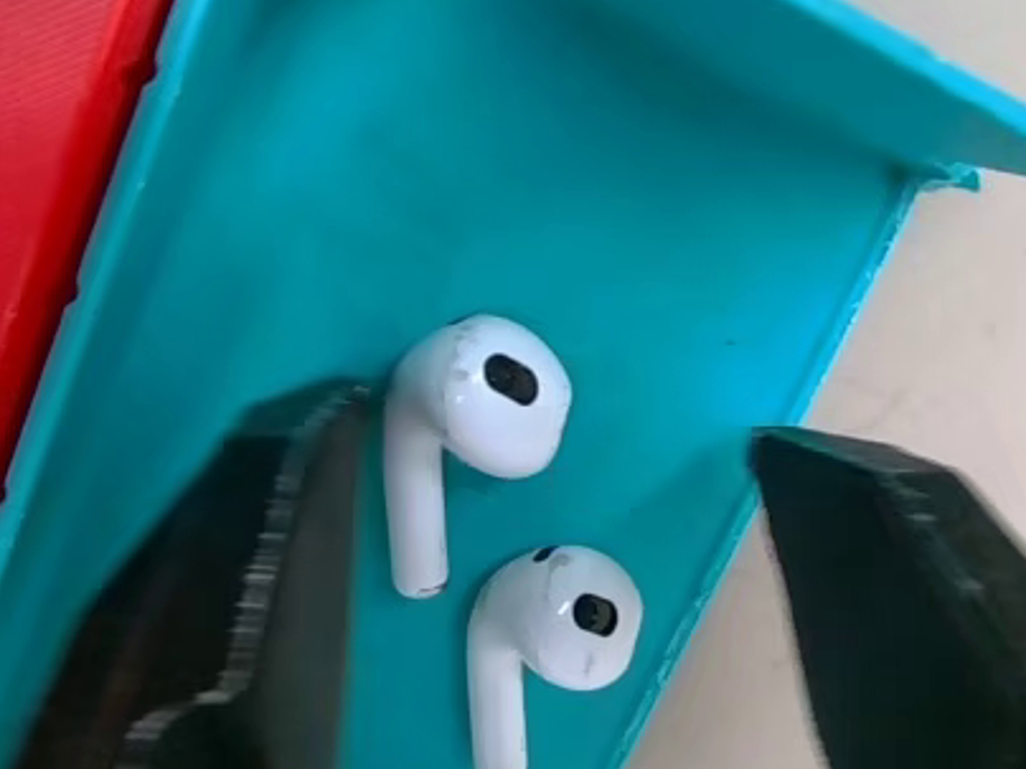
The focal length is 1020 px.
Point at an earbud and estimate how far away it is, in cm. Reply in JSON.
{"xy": [483, 392], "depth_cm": 9.7}
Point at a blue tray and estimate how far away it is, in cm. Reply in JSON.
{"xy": [471, 79], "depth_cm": 10.3}
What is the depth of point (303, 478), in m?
0.083
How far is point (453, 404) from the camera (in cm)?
9.7
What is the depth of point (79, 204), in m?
0.079
